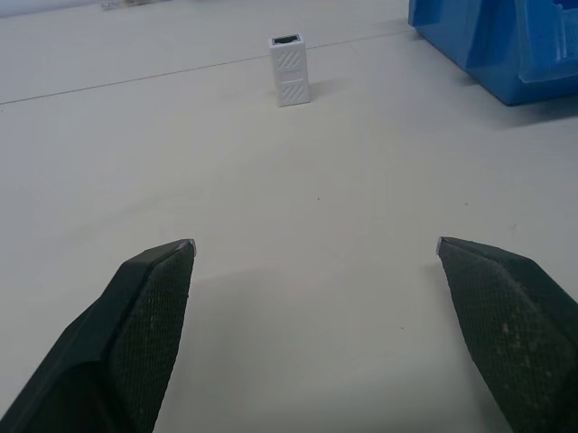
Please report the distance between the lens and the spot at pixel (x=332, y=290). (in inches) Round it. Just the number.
4
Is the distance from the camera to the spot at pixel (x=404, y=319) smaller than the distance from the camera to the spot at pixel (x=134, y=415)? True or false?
false
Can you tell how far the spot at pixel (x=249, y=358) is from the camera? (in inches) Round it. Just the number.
4
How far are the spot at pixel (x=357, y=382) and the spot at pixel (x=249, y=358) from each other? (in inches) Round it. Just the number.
1
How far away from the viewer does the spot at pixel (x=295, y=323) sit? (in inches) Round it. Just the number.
4
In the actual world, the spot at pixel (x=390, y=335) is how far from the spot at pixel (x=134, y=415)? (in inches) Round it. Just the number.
3
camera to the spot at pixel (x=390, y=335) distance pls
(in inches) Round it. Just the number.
4
